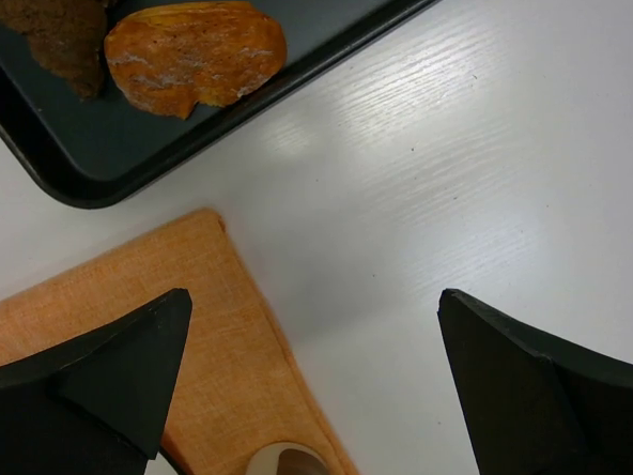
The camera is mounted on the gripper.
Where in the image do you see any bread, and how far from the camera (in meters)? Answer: (x=62, y=18), 0.222 meters
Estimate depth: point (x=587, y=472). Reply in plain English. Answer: Measured from the camera, point (x=587, y=472) is 0.068 meters away.
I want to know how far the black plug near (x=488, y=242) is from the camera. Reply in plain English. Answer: There isn't a black plug in this view.
